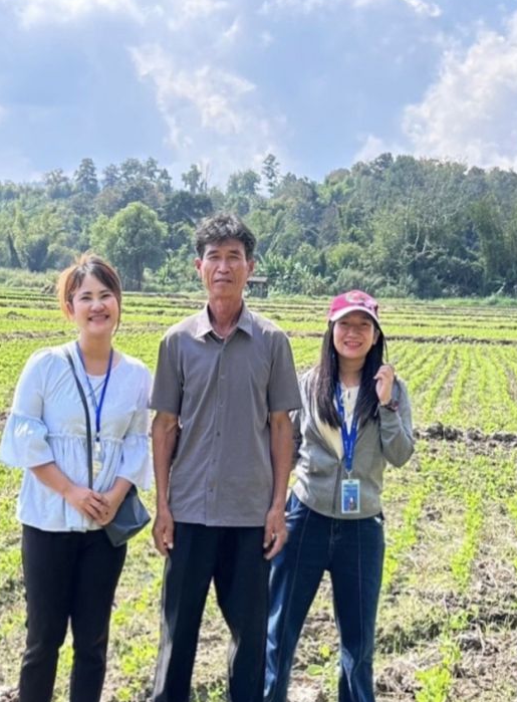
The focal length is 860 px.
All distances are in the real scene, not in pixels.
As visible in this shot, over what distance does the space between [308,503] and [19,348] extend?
19185mm

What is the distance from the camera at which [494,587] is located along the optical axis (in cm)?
622

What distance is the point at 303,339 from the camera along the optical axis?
3006cm

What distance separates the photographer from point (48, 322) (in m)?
31.8

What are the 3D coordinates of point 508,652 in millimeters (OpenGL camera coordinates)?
(1438, -1730, -5134)

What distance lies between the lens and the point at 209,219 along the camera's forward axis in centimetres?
341

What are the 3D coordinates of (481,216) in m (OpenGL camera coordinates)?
(17.65, 10.70, -68.58)

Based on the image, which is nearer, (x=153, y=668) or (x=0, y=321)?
(x=153, y=668)

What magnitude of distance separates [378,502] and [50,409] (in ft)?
4.97

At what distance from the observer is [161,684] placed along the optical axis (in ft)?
11.9

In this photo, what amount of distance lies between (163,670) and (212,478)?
33.1 inches

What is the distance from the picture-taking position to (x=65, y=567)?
352 centimetres

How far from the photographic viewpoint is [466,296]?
6916 centimetres

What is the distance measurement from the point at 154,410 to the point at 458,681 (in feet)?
7.88

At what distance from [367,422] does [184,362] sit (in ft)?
2.95

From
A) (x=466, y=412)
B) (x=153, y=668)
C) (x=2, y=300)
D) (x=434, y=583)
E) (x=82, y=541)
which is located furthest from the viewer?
(x=2, y=300)

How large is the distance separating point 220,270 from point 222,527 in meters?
1.04

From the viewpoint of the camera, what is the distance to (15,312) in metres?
35.4

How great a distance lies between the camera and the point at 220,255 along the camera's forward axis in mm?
3453

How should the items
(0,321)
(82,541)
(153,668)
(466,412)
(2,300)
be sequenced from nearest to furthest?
(82,541)
(153,668)
(466,412)
(0,321)
(2,300)

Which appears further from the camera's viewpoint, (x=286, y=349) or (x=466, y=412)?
(x=466, y=412)

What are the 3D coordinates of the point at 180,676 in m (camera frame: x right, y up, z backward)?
(-0.32, -1.33, -3.63)

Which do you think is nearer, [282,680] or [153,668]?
[282,680]
